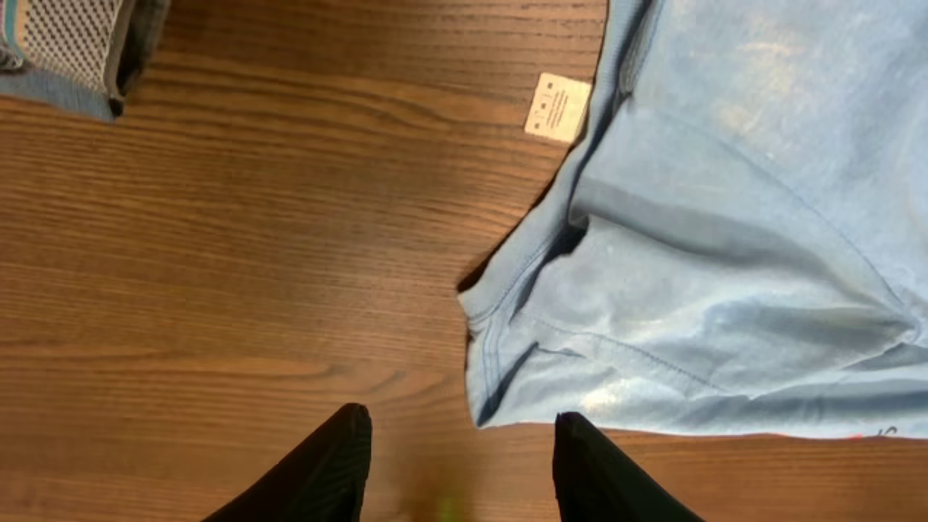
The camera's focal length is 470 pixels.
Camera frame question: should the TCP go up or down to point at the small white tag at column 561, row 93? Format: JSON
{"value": "up"}
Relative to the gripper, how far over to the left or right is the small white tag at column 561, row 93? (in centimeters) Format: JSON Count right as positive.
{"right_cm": 4.2}
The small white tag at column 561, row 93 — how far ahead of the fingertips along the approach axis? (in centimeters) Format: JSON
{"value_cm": 14.3}
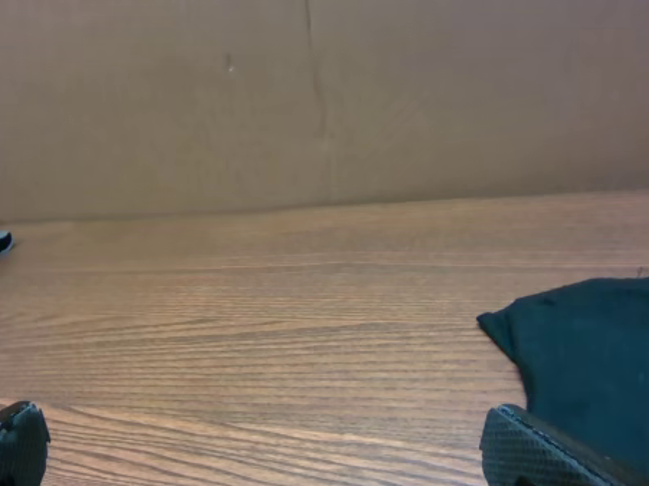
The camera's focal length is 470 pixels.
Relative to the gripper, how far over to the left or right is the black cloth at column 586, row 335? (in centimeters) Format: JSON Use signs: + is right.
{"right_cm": 22.6}
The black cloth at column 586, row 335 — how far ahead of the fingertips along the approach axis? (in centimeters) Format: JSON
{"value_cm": 20.4}
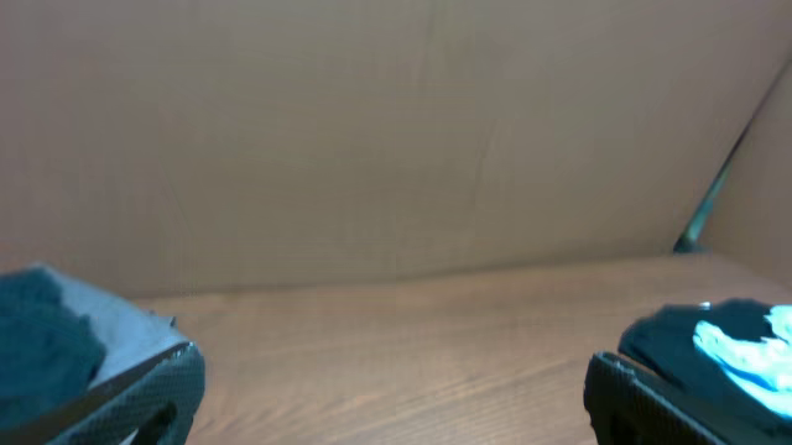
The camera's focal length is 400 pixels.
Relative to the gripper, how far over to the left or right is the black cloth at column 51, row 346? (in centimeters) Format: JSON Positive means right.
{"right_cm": -32.8}
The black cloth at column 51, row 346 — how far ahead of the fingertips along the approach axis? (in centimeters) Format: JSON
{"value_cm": 21.5}
